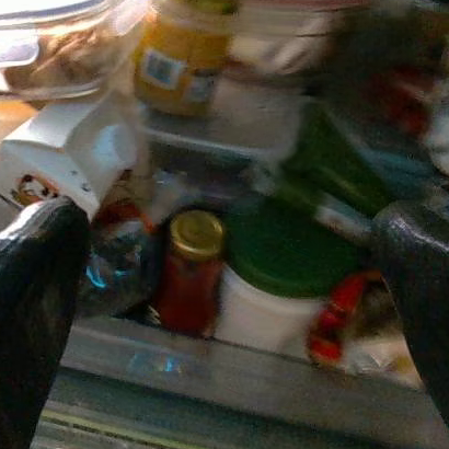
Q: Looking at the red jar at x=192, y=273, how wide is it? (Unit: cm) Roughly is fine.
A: About 4 cm
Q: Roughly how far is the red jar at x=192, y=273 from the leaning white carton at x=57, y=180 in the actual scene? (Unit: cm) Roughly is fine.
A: About 11 cm
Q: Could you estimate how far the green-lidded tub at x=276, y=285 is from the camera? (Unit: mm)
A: About 296 mm
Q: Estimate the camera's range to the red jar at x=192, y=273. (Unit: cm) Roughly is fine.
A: About 30 cm
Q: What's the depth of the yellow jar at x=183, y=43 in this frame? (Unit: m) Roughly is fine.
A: About 0.30 m
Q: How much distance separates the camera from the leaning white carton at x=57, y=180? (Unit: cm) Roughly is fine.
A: About 26 cm
